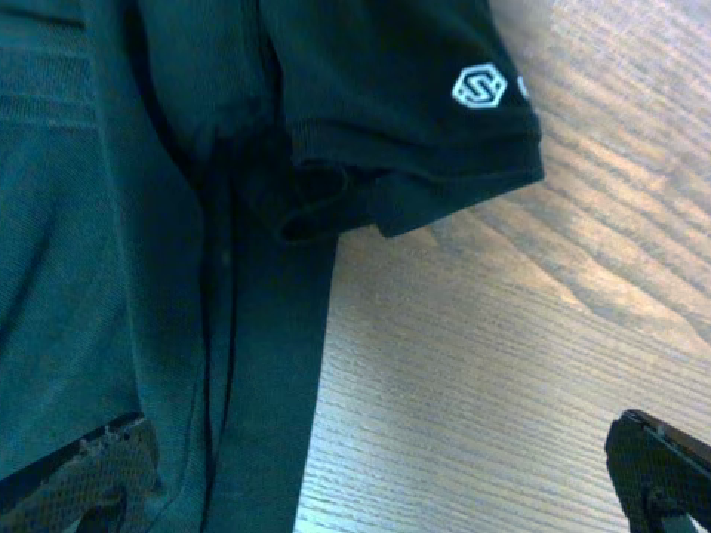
**Question:** For this image, determine the depth of the small white hexagon logo at x=477, y=86.
Options: 17.3 centimetres | 8.9 centimetres | 2.4 centimetres | 4.6 centimetres
**Answer:** 17.3 centimetres

**Question:** Looking at this photo, what's the depth of the point at x=70, y=418?
Options: 7.8 centimetres | 3.8 centimetres | 34.2 centimetres | 16.4 centimetres
**Answer:** 16.4 centimetres

**Question:** distance from camera to the point at x=562, y=382?
Options: 20.8 centimetres | 42.2 centimetres | 10.3 centimetres | 85.6 centimetres
**Answer:** 20.8 centimetres

**Question:** Not the pixel distance, the real one: how far is the small white hexagon logo at x=477, y=86 from the point at x=36, y=95?
Options: 14.7 centimetres | 24.2 centimetres
**Answer:** 14.7 centimetres

**Question:** Say the depth of the point at x=692, y=354.
Options: 31.6 centimetres | 21.9 centimetres
**Answer:** 21.9 centimetres

**Question:** How far off is the point at x=36, y=95 from whoever took this picture?
Options: 49.0 centimetres | 27.8 centimetres | 15.8 centimetres | 9.0 centimetres
**Answer:** 15.8 centimetres

